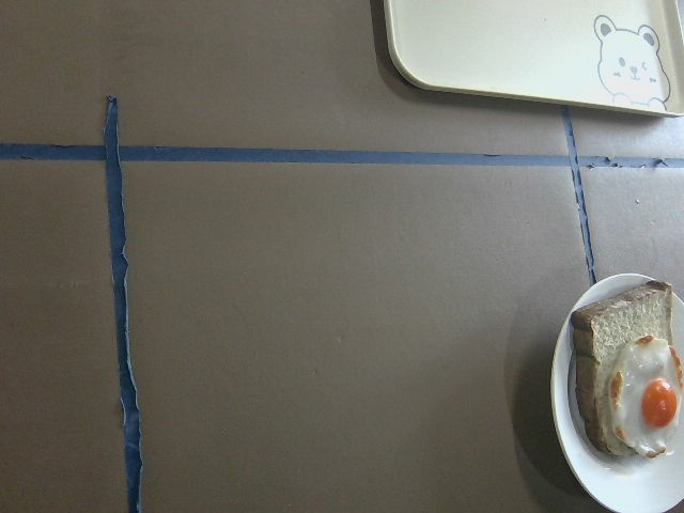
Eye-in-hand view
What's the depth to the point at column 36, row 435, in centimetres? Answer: around 27.9 cm
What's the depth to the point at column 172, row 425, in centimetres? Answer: around 30.7 cm
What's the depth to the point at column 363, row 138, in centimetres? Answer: around 38.7 cm
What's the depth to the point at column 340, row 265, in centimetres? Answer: around 36.5 cm
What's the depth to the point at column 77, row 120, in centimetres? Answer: around 30.9 cm
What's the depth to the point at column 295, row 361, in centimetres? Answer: around 34.3 cm
